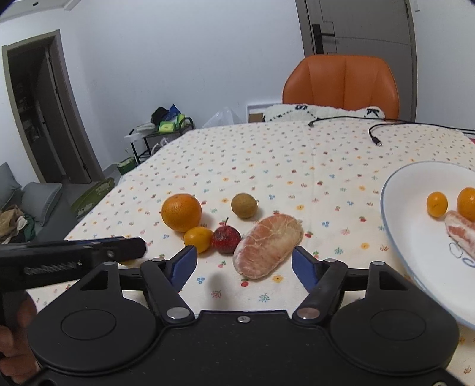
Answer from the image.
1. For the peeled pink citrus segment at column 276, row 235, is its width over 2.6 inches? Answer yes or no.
no
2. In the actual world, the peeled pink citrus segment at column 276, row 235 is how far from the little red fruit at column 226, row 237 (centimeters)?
4.2 centimeters
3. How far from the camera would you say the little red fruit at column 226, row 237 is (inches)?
7.4 inches
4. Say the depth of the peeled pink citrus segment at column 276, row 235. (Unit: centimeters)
18.0 centimeters
